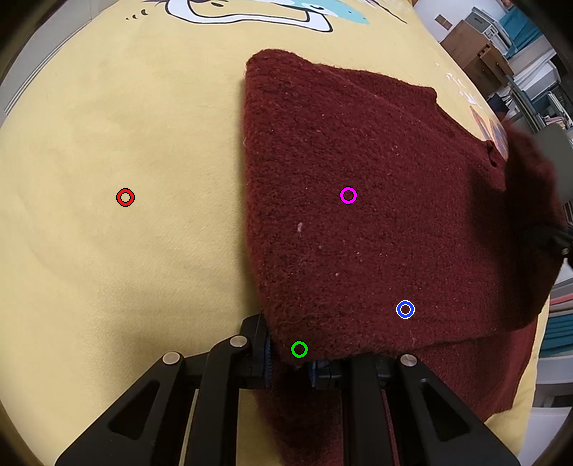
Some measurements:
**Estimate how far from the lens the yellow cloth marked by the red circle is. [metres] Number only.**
0.095

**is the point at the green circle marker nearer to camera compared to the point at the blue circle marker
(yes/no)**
Yes

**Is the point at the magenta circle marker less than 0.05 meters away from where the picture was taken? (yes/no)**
No

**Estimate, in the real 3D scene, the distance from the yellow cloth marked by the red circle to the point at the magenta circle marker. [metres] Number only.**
0.118

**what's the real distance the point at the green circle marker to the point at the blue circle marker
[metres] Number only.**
0.062

